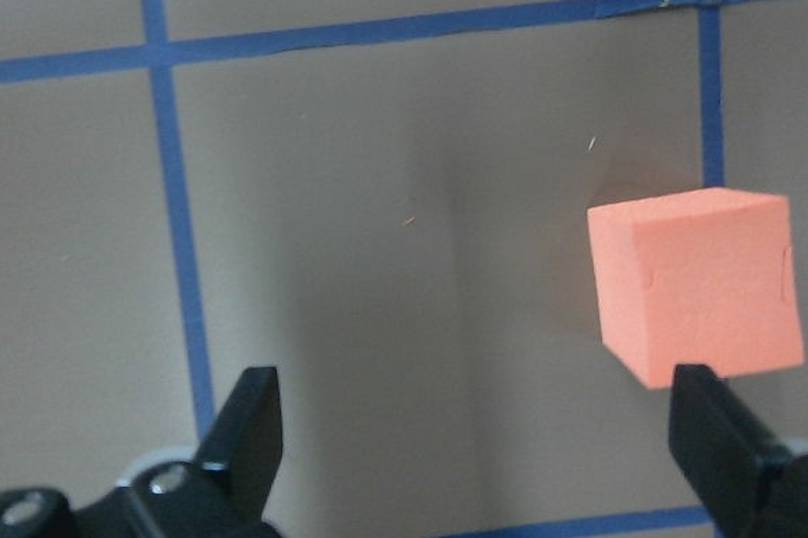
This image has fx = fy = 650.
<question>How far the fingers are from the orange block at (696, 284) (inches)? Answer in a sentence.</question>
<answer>It measures 4.7 inches.</answer>
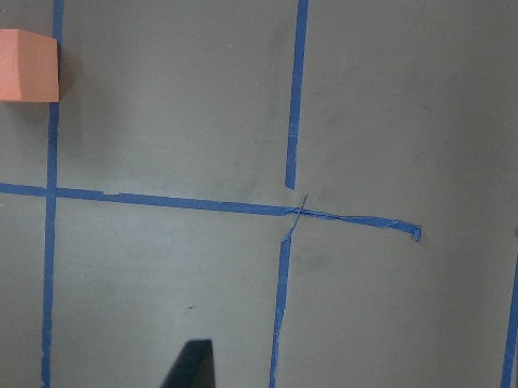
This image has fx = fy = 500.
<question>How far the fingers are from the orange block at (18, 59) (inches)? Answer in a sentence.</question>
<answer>It measures 16.8 inches.</answer>
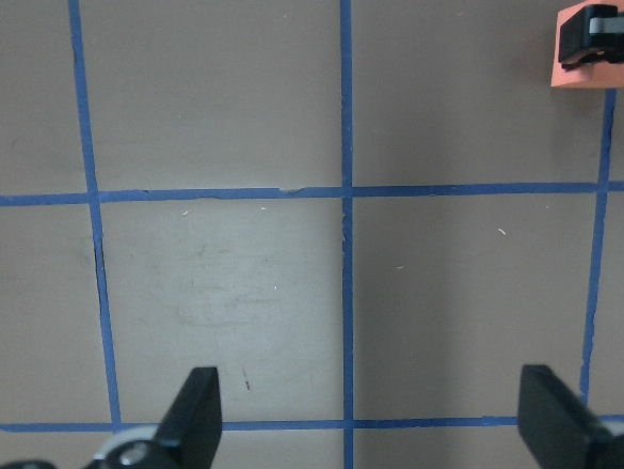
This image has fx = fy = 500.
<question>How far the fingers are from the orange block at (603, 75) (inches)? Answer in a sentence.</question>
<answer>It measures 14.0 inches.</answer>
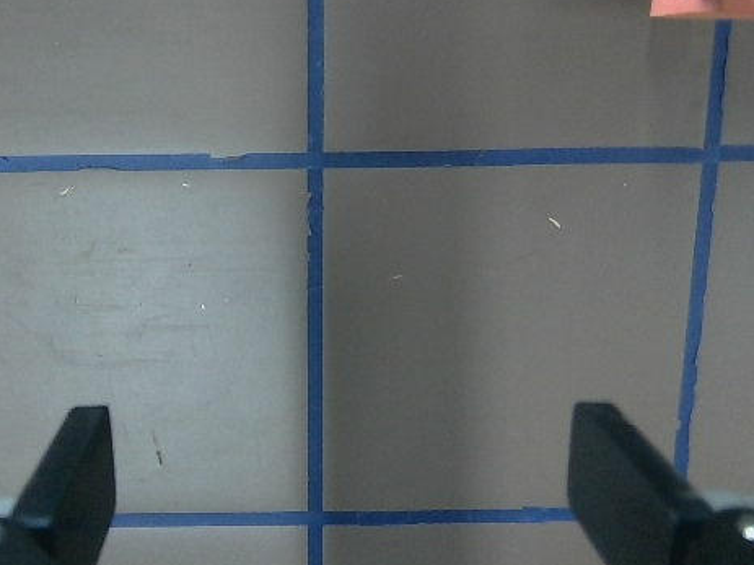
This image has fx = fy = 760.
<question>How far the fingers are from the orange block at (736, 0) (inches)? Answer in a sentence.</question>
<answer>It measures 12.3 inches.</answer>
